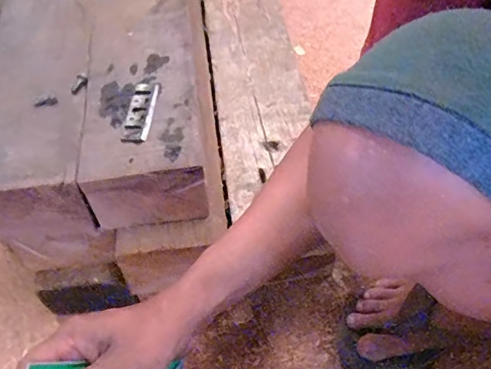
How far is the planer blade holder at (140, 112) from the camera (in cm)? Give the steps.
Edge pixels: (151, 81), (133, 143)
Real size: about 6.2 cm
Size in the image = sqrt((151 - 133)^2 + (143 - 81)^2) = 65 px
Focal length: about 460 px
Depth = focal length * real size / size in the image = 460 * 6.2 / 65 = 43.9 cm
